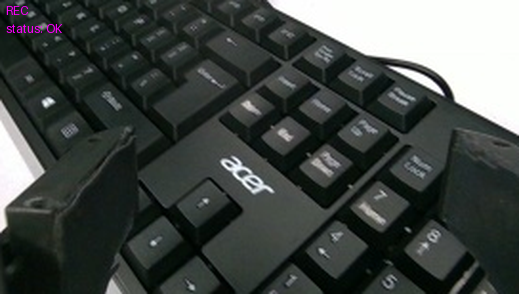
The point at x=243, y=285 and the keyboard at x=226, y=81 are 84 millimetres apart.
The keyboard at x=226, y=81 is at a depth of 171 millimetres.
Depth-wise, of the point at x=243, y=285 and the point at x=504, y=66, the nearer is the point at x=243, y=285.
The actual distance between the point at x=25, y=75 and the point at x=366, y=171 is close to 164 millimetres.
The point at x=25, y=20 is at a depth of 225 millimetres.
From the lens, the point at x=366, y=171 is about 141 millimetres away.
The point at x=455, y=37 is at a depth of 199 millimetres.
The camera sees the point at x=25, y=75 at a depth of 195 millimetres.
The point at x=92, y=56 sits 201 millimetres from the camera.
